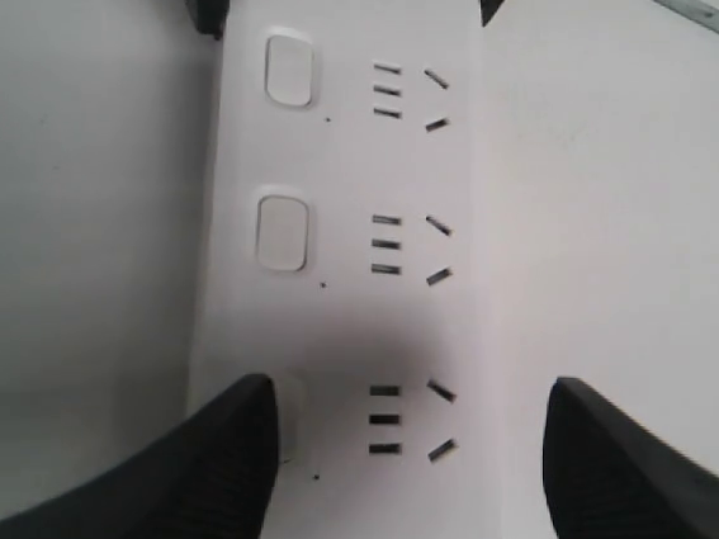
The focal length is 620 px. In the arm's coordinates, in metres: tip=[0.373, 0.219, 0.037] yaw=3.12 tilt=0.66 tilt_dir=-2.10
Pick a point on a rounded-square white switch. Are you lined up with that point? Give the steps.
Rounded-square white switch: at (283, 214)
Going straight down, the gripper lands at: (380, 447)
Offset right in the picture ≈ -0.023 m
Offset up in the picture ≈ 0.051 m
Picture right, in the arm's axes = (cos(yaw), sin(yaw)) = (cos(3.12), sin(3.12)) = (-1.000, 0.022)
Picture up, in the arm's axes = (-sin(yaw), cos(yaw)) = (-0.022, -1.000)
Move = offset right × picture right + offset up × picture up = -0.023 × (-1.000, 0.022) + 0.051 × (-0.022, -1.000) = (0.022, -0.052) m
Target = tip + move = (0.373, 0.219) + (0.022, -0.052) = (0.395, 0.167) m
Distance to move = √(0.022² + (-0.052)²) = 0.056 m
Lined up (within 0.02 m)? 0.056 ≥ 0.02, so no
